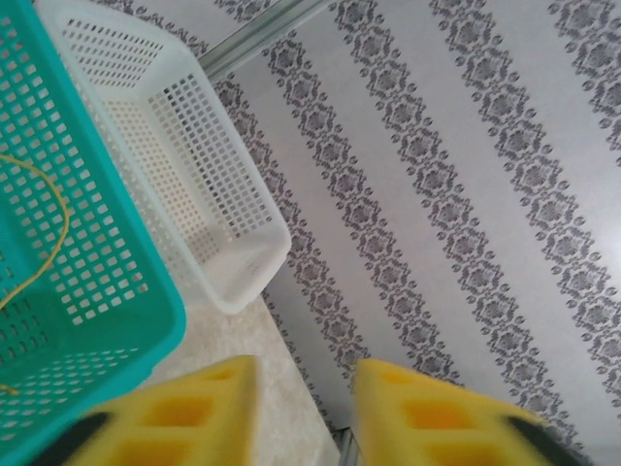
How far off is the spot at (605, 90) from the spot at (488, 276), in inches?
About 12.3 inches apart.
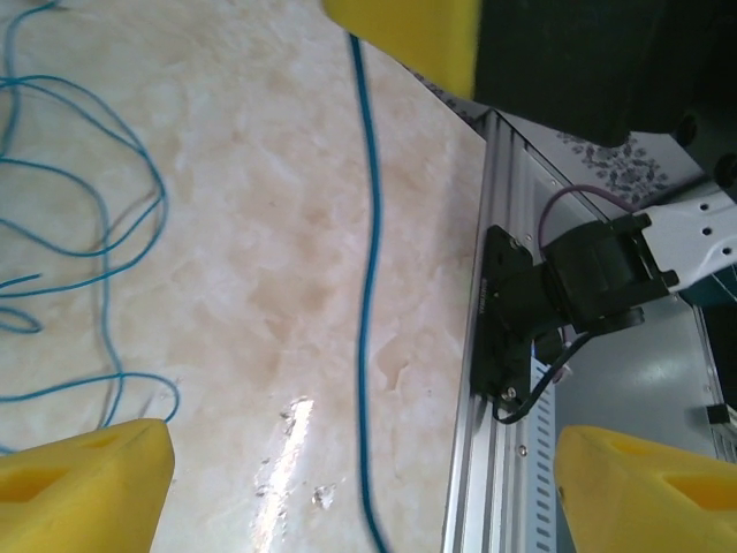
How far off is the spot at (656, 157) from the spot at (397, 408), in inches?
About 21.1 inches apart.
